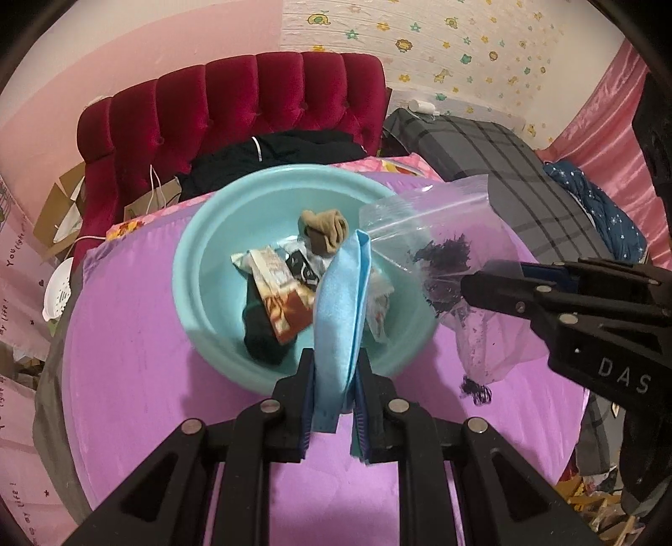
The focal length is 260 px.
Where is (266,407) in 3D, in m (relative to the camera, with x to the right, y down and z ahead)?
(-0.021, 0.038, 0.076)

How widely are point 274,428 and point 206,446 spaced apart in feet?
0.076

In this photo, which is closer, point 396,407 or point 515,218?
point 396,407

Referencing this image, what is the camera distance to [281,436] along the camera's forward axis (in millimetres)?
69

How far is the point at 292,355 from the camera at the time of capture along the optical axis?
0.273 meters

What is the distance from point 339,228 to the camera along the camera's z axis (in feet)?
0.899

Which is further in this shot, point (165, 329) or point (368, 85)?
point (368, 85)

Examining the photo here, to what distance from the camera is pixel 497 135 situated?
3.978 ft

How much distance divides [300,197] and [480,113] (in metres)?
1.734

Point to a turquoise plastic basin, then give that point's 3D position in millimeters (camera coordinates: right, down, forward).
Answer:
(198, 252), at (-139, -40, 242)

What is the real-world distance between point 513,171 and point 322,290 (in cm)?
151.9

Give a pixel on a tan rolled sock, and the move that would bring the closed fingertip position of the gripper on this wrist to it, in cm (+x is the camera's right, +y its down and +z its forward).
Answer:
[322, 230], offset (-1.0, -10.2, 15.5)

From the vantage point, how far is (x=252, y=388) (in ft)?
0.572

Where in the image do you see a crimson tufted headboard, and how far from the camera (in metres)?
(252, 96), 0.697 metres

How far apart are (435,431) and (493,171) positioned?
52.23 inches

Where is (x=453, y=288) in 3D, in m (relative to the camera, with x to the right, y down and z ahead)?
(0.066, -0.001, 0.129)

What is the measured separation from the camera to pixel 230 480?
4.7 cm

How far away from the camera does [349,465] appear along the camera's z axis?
23.3 cm

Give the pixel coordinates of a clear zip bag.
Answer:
[424, 227]

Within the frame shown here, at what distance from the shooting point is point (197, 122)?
2.195 feet

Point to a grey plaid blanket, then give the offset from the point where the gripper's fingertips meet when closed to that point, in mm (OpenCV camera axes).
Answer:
[504, 167], offset (921, -688, 900)

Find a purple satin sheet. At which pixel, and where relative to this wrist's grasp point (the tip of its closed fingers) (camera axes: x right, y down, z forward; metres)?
(135, 357), offset (-0.243, 0.048, 0.114)

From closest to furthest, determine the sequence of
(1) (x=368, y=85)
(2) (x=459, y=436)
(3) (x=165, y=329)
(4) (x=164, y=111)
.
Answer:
1. (2) (x=459, y=436)
2. (3) (x=165, y=329)
3. (4) (x=164, y=111)
4. (1) (x=368, y=85)
